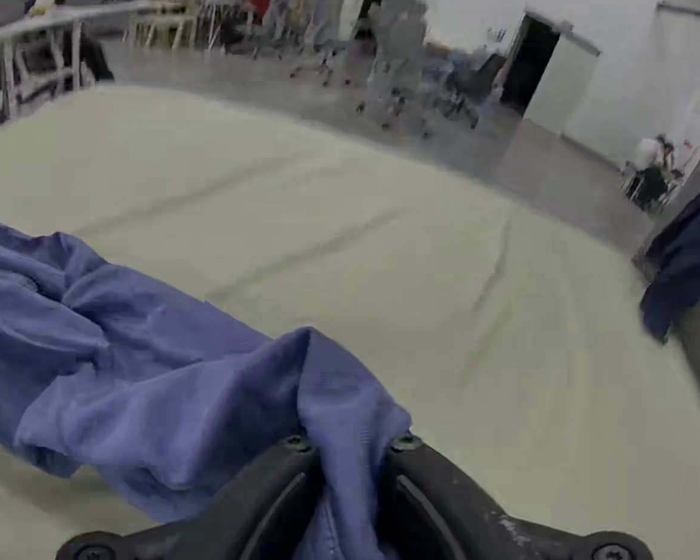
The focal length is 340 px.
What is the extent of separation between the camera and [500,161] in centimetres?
290.4

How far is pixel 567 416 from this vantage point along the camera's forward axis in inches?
15.06

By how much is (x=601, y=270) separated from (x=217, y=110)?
3.716 feet

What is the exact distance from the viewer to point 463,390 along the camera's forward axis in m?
0.383

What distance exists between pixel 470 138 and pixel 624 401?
328.0cm

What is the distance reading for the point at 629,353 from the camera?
1.699 feet

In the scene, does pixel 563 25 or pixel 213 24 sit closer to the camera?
pixel 213 24

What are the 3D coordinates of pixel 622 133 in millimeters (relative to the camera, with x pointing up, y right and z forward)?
(2962, 5518, 5027)

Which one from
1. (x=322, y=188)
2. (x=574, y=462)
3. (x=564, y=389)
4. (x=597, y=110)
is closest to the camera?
(x=574, y=462)

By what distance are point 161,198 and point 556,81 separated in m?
7.099

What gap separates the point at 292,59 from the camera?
12.857ft

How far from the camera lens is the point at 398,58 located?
211.4 centimetres

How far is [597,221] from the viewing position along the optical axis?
2739 millimetres

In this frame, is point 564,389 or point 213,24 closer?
point 564,389

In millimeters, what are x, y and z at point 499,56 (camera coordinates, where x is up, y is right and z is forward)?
(2393, 1584, 2901)

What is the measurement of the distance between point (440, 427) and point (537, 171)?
11.822 feet

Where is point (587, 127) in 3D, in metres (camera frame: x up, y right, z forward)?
(3.033, 4.725, 5.265)

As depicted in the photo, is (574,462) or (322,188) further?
(322,188)

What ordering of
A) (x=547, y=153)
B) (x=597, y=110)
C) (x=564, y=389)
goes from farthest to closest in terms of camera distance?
(x=597, y=110) > (x=547, y=153) > (x=564, y=389)

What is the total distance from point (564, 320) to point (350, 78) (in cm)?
407.4

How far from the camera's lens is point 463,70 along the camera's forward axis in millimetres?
3210

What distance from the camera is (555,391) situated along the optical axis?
16.18 inches

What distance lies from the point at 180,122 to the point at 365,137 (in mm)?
1781
